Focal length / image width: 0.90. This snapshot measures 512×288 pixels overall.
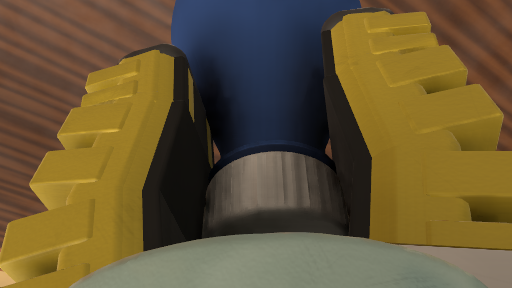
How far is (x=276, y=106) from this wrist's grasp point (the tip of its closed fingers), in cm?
0.4

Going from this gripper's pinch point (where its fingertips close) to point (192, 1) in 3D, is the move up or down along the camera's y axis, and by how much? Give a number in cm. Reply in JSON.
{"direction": "up", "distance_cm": 3.4}

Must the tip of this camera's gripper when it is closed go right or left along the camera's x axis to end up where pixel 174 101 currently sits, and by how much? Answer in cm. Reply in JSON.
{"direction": "left", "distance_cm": 2.0}

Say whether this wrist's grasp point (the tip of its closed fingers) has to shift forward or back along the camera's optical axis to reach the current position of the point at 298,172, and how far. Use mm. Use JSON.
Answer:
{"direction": "back", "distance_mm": 19}

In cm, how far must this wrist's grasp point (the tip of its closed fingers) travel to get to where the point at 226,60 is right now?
1.8

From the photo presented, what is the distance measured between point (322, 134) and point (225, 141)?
0.084ft

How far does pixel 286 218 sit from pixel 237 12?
0.06 meters

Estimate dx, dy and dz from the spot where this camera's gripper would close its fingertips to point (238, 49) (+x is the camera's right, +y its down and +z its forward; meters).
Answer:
(-0.006, -0.016, 0.007)

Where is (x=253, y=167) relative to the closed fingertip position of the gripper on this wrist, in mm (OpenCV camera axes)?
(-2, 15, -18)

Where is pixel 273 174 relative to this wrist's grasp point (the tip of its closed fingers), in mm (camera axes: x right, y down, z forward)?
(2, 17, -21)

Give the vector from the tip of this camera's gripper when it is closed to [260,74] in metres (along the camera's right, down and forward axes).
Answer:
(-0.001, -0.008, 0.002)

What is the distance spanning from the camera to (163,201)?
0.08 meters

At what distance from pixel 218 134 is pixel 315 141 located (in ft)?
0.09

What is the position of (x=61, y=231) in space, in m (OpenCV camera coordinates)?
(-0.032, 0.014, 0.076)

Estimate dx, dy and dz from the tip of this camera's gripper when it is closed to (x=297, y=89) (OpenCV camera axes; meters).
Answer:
(0.009, -0.004, 0.001)

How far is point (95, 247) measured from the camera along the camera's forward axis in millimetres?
73

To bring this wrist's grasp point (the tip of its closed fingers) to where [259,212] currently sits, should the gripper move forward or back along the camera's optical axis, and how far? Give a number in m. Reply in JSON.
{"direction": "back", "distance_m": 0.026}

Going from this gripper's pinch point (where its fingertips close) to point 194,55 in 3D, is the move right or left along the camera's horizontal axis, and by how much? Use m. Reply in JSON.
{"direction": "left", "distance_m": 0.020}

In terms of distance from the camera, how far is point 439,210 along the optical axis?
0.214 feet

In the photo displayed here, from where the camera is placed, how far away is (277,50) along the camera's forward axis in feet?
0.40
